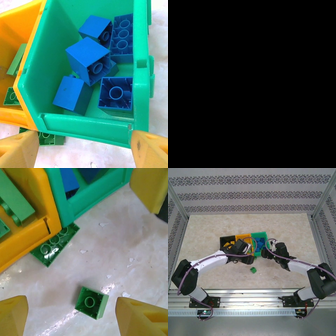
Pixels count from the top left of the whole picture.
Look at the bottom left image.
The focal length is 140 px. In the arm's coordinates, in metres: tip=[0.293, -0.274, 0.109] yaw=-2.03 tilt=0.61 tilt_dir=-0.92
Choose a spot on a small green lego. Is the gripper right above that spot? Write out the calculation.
Small green lego: pixel (91, 302)
Going straight down, the gripper lands at: (50, 284)
Offset right in the image ≈ 0.051 m
Offset up in the image ≈ -0.023 m
Image right, in the arm's axes = (cos(yaw), sin(yaw)) = (cos(-2.03), sin(-2.03)) = (-0.443, -0.896)
Image up, in the arm's axes = (-sin(yaw), cos(yaw)) = (0.896, -0.443)
Move = offset right × image right + offset up × image up = 0.051 × (-0.443, -0.896) + (-0.023) × (0.896, -0.443) = (-0.043, -0.036) m
Goal = tip + move = (0.293, -0.274) + (-0.043, -0.036) = (0.250, -0.310) m
Distance to move = √((-0.043)² + (-0.036)²) = 0.056 m
Lined up (within 0.02 m)? 0.056 ≥ 0.02, so no
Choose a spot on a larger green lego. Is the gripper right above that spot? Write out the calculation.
Larger green lego: pixel (53, 245)
Going straight down, the gripper lands at: (50, 284)
Offset right in the image ≈ 0.000 m
Offset up in the image ≈ 0.050 m
Image right, in the arm's axes = (cos(yaw), sin(yaw)) = (cos(-2.03), sin(-2.03)) = (-0.443, -0.896)
Image up, in the arm's axes = (-sin(yaw), cos(yaw)) = (0.896, -0.443)
Move = offset right × image right + offset up × image up = 0.000 × (-0.443, -0.896) + 0.050 × (0.896, -0.443) = (0.045, -0.022) m
Goal = tip + move = (0.293, -0.274) + (0.045, -0.022) = (0.338, -0.296) m
Distance to move = √(0.045² + (-0.022)²) = 0.050 m
Lined up (within 0.02 m)? 0.050 ≥ 0.02, so no
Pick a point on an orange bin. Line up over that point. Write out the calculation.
Orange bin: pixel (13, 250)
Going straight down, the gripper lands at: (50, 284)
Offset right in the image ≈ -0.045 m
Offset up in the image ≈ 0.040 m
Image right, in the arm's axes = (cos(yaw), sin(yaw)) = (cos(-2.03), sin(-2.03)) = (-0.443, -0.896)
Image up, in the arm's axes = (-sin(yaw), cos(yaw)) = (0.896, -0.443)
Move = offset right × image right + offset up × image up = -0.045 × (-0.443, -0.896) + 0.040 × (0.896, -0.443) = (0.056, 0.023) m
Goal = tip + move = (0.293, -0.274) + (0.056, 0.023) = (0.349, -0.251) m
Distance to move = √(0.056² + 0.023²) = 0.061 m
Lined up before moving (within 0.02 m)? 0.061 ≥ 0.02, so no
